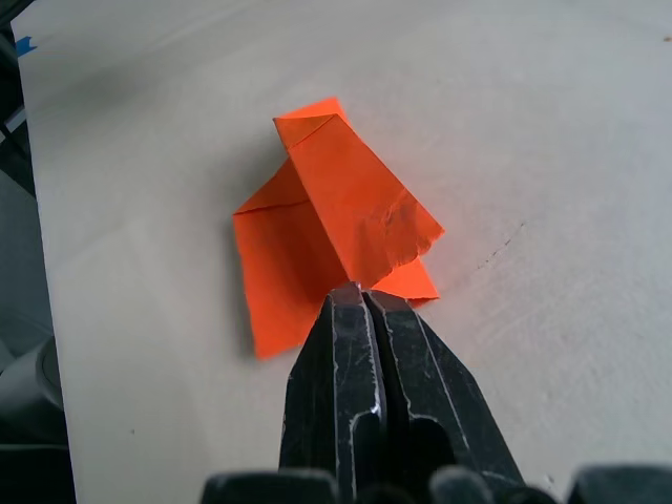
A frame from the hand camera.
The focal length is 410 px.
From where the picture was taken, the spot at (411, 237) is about 131 millimeters away.
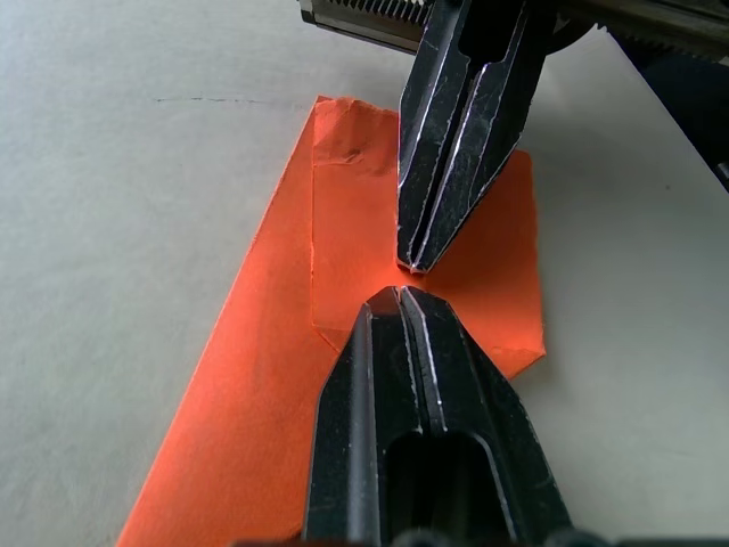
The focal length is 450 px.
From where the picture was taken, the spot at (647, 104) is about 190 millimeters away.
